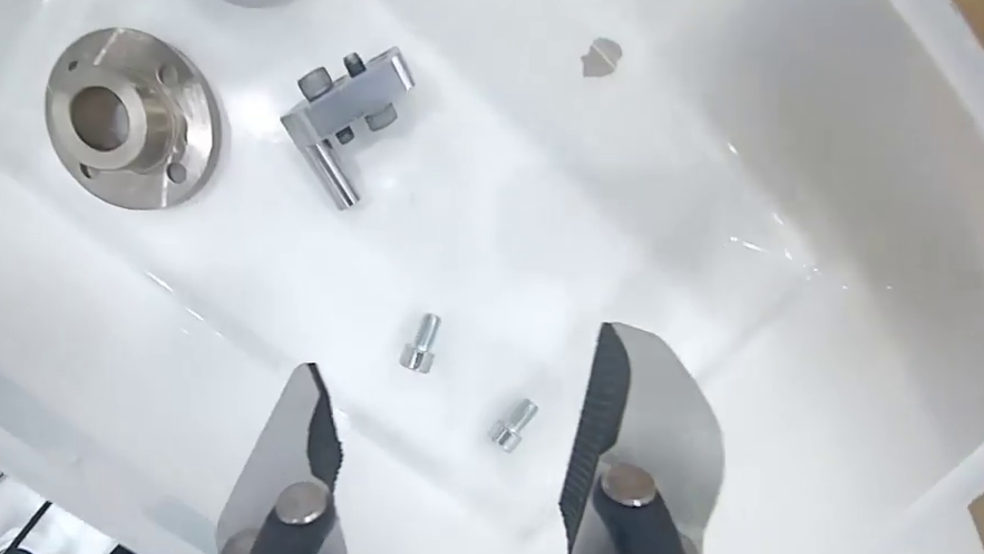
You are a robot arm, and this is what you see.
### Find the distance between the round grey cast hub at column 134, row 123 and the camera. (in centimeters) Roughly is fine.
The estimated depth of the round grey cast hub at column 134, row 123 from the camera is 17 cm.

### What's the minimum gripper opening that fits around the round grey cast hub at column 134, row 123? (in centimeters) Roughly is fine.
The real width of the round grey cast hub at column 134, row 123 is roughly 5 cm.

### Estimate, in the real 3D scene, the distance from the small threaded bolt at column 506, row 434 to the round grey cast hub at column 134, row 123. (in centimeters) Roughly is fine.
The estimated distance from the round grey cast hub at column 134, row 123 to the small threaded bolt at column 506, row 434 is 17 cm.

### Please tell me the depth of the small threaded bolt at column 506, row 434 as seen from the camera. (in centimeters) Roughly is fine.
The z-distance from the camera to the small threaded bolt at column 506, row 434 is 23 cm.

